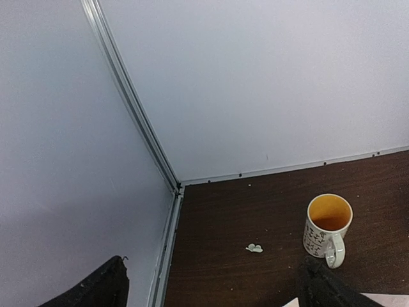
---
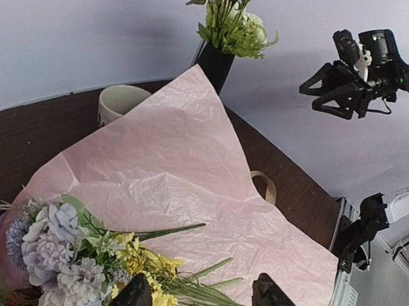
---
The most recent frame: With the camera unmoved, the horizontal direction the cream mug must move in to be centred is right.
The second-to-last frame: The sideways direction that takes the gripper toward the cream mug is right.
